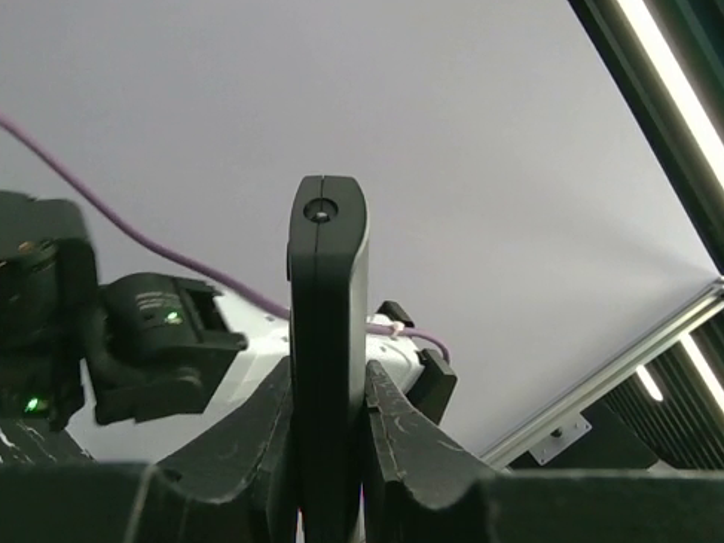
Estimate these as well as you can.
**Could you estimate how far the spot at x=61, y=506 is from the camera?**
Around 31 millimeters.

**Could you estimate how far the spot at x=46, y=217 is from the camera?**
Around 265 millimeters.

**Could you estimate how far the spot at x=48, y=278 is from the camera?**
Around 264 millimeters.

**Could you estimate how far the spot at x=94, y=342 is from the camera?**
Around 294 millimeters.

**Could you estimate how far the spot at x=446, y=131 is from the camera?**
Around 867 millimeters.

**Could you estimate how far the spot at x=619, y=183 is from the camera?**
Around 911 millimeters.

